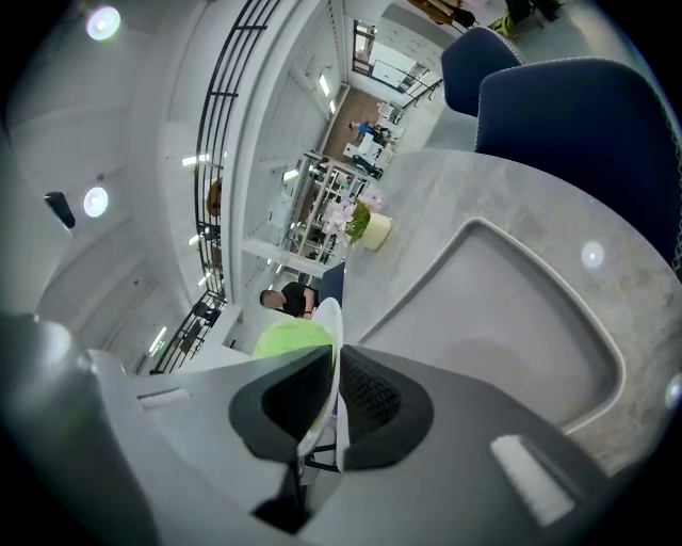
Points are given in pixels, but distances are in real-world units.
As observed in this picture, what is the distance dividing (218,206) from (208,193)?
0.367 metres

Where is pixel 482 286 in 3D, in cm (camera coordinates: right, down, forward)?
(17.8, 2.1, 16.0)

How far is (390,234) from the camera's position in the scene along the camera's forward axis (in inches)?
19.78

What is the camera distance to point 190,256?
352.5 centimetres

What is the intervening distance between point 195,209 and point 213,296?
3023 millimetres

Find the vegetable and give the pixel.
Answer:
(290,340)

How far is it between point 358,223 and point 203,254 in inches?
198.31

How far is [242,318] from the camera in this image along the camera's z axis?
4719mm

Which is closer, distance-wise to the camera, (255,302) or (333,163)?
(333,163)

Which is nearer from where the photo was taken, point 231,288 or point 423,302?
point 423,302

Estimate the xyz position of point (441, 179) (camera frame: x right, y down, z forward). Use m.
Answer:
(0.246, -0.213, 0.316)

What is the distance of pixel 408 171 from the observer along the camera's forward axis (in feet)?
1.670

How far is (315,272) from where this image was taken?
3.455m

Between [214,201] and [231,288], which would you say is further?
[231,288]

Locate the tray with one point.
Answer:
[501,310]

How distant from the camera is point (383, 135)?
12.586ft

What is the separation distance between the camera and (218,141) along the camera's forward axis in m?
2.095

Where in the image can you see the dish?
[327,321]

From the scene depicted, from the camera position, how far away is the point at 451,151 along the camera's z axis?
11.72 inches

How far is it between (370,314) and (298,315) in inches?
56.92
